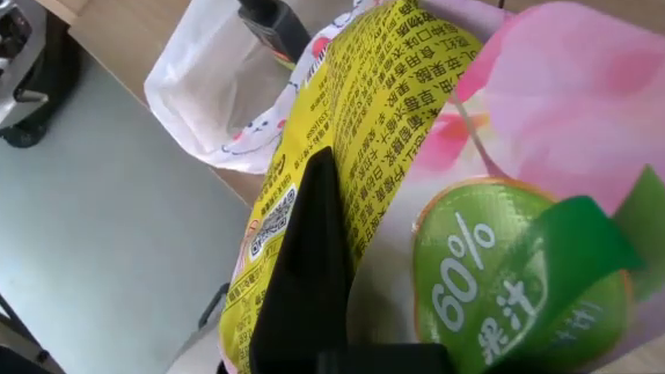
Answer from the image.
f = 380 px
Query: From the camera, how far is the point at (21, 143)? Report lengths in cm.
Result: 157
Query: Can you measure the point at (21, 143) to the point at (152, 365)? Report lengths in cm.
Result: 114
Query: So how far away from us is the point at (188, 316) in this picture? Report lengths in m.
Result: 1.23
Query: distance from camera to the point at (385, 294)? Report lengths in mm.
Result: 80
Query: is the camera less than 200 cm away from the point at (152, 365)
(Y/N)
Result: Y
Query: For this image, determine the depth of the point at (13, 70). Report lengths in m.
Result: 1.47
